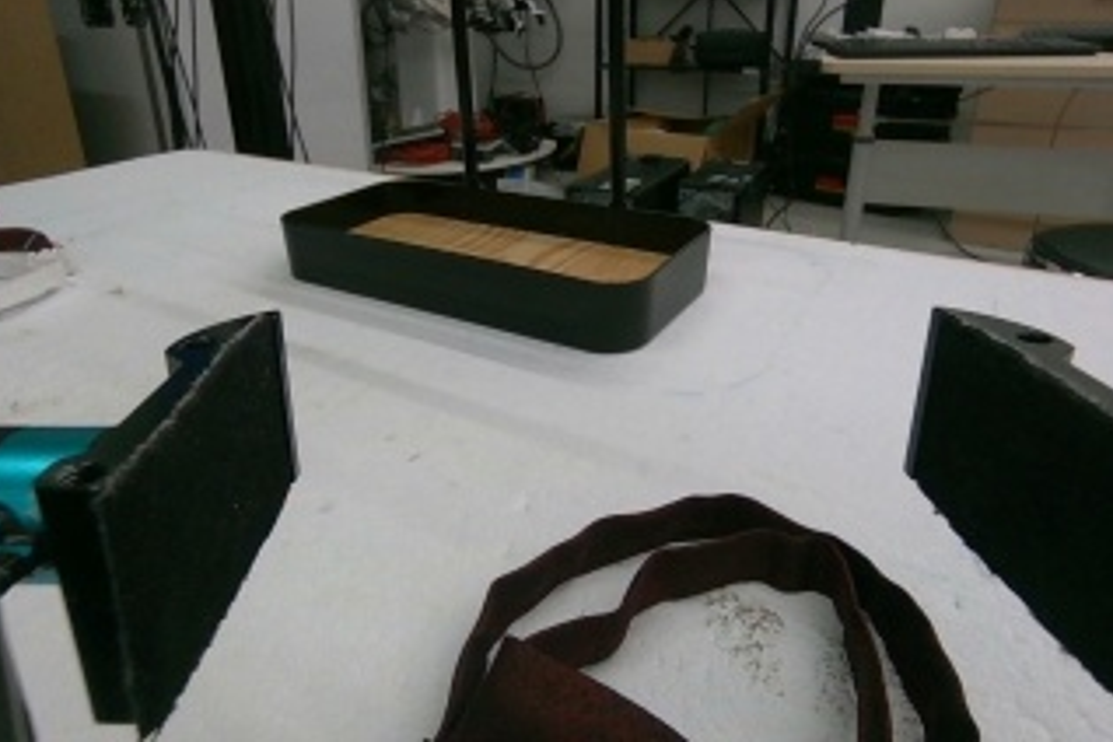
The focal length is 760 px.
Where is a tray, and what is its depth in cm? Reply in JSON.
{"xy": [442, 229], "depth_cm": 42.2}
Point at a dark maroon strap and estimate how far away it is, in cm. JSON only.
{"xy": [754, 547], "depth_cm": 18.1}
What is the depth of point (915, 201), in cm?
173.9
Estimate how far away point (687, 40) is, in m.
2.954
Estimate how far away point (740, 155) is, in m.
2.726
